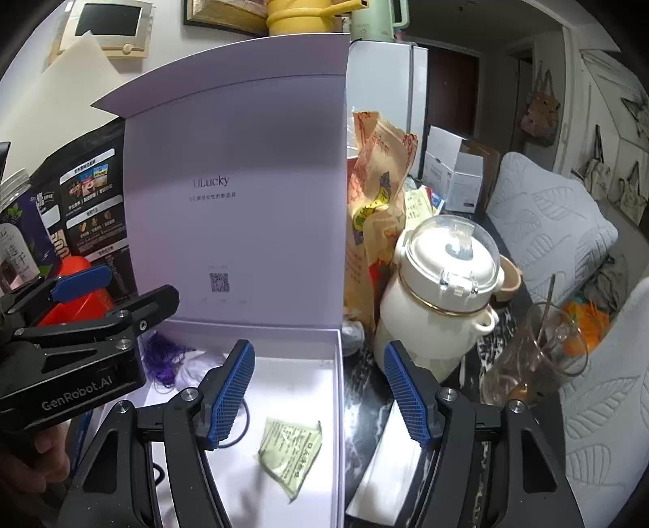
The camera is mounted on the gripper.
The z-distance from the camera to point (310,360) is 0.258 m.
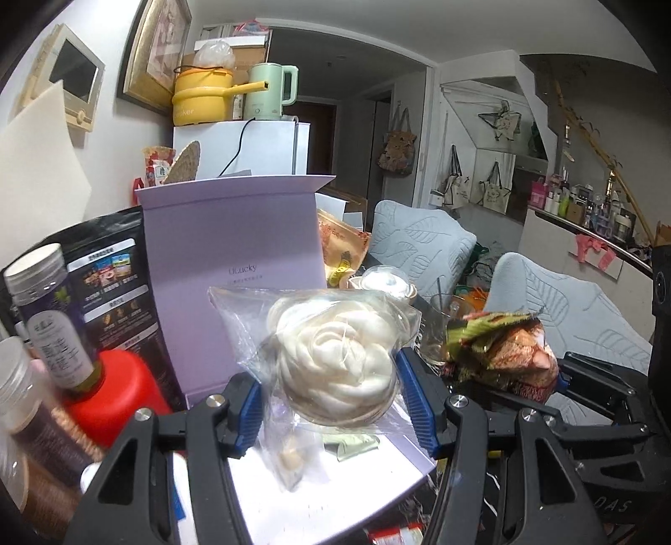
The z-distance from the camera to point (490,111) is 1.650 m.
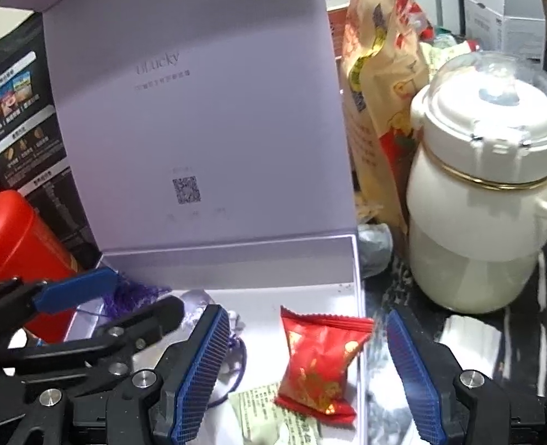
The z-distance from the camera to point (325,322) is 0.172 m.
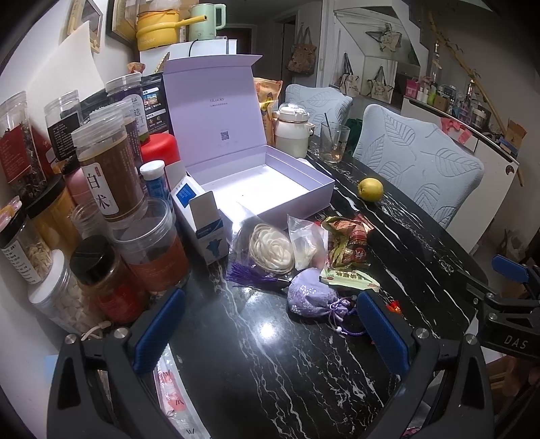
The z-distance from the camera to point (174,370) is 0.177 m.
